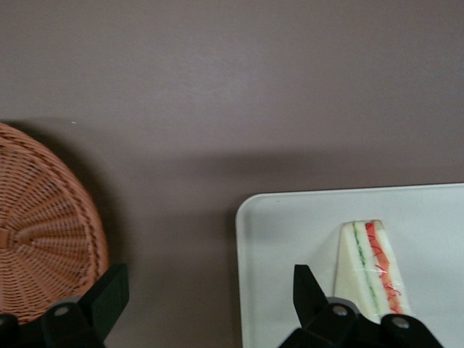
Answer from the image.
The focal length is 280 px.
To reach the sandwich, how far do I go left or right, up or down, forward or back?
Answer: Right 0.165 metres; down 0.075 metres; forward 0.138 metres.
What is the forward (approach-axis) distance from the jaw tips to the reddish-brown wicker basket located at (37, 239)?
Answer: ~0.169 metres.
Do you know how far the fingertips are from the cream tray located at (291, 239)?
Answer: ~0.210 metres.
gripper to the reddish-brown wicker basket: go left or go right?
Answer: Left.
